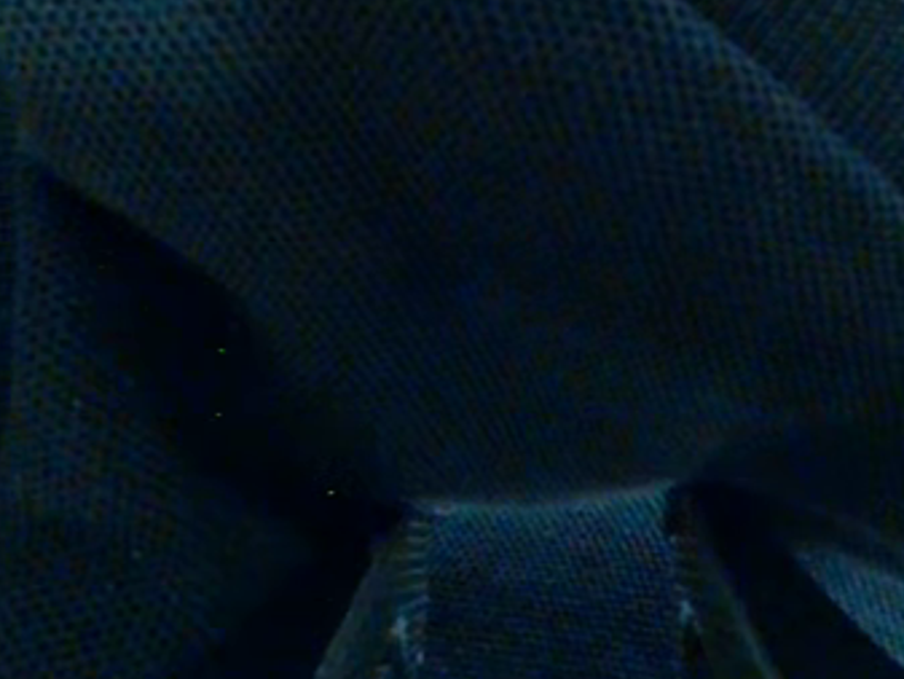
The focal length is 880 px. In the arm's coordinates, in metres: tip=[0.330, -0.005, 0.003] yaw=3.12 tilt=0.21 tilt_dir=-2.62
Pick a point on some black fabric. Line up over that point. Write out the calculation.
Black fabric: at (511, 288)
Going straight down, the gripper lands at: (523, 519)
Gap right in the picture ≈ -0.002 m
Gap up in the picture ≈ 0.028 m
Picture right, in the arm's axes = (cos(yaw), sin(yaw)) = (cos(3.12), sin(3.12)) = (-1.000, 0.022)
Picture up, in the arm's axes = (-sin(yaw), cos(yaw)) = (-0.022, -1.000)
Move = gap right × picture right + gap up × picture up = -0.002 × (-1.000, 0.022) + 0.028 × (-0.022, -1.000) = (0.001, -0.028) m
Target = tip + move = (0.330, -0.005) + (0.001, -0.028) = (0.331, -0.033) m
Distance to move = √(0.001² + (-0.028)²) = 0.028 m
Lined up already (within 0.02 m)? 0.028 ≥ 0.02, so no
